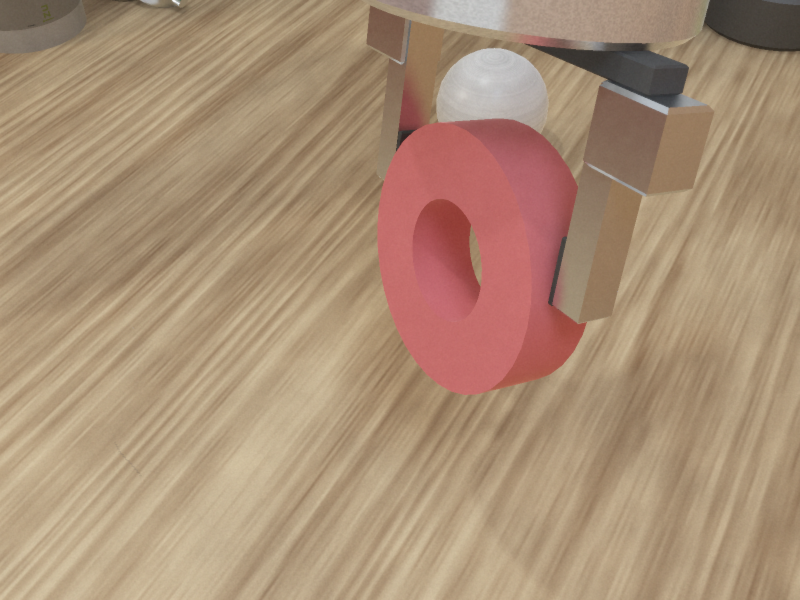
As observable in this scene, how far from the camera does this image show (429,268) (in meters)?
0.255

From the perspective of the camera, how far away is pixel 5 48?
0.556m

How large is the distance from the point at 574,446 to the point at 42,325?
22.6cm

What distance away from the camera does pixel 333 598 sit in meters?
0.302

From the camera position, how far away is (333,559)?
12.27 inches

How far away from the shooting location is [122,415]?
358 millimetres

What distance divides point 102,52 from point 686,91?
341 mm

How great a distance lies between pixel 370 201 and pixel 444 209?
0.666 ft

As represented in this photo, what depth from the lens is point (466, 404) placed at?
358 millimetres

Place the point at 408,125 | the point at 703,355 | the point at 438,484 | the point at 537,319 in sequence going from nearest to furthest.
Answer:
the point at 537,319
the point at 408,125
the point at 438,484
the point at 703,355

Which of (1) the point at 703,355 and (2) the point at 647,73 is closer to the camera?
(2) the point at 647,73

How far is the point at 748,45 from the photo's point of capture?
54.6cm

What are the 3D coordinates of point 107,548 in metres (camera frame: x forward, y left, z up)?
(0.316, 0.100, -0.085)

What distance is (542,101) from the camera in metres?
0.441

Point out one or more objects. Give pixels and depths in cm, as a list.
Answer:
- ball (493, 89): 43.0 cm

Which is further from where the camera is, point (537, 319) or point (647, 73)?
point (537, 319)

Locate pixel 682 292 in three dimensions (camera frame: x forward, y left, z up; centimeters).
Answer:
(40.0, -12.2, 0.3)

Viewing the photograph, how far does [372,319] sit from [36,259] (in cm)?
16.0
